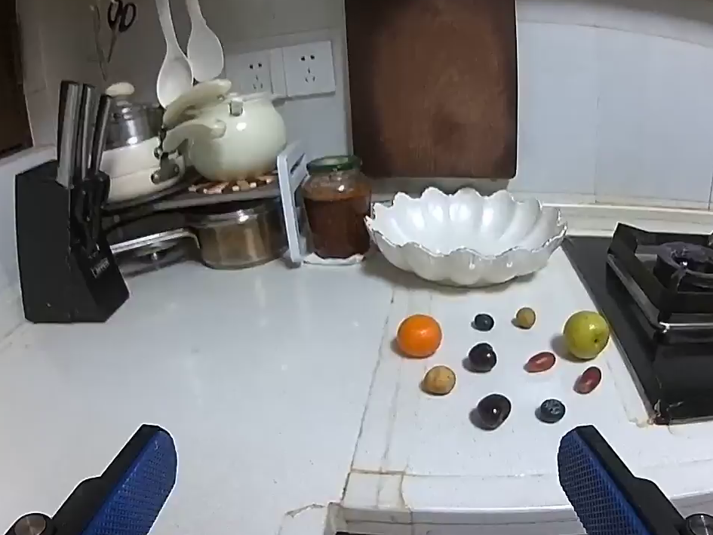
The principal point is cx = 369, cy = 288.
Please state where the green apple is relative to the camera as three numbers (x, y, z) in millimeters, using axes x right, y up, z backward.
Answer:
(215, -37, -415)
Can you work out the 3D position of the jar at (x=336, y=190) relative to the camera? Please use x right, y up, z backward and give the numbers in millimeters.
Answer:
(-43, 149, -650)
